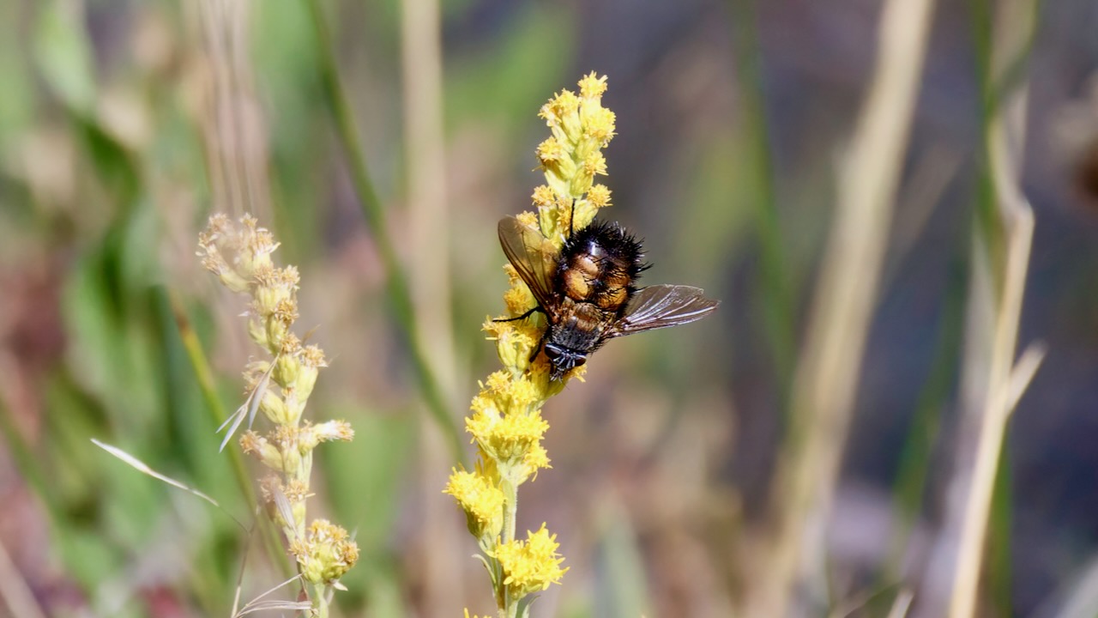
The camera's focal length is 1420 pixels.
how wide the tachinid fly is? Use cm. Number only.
2.1
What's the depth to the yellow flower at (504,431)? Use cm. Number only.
10.3
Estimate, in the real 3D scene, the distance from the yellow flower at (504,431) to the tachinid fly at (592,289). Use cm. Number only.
4.7
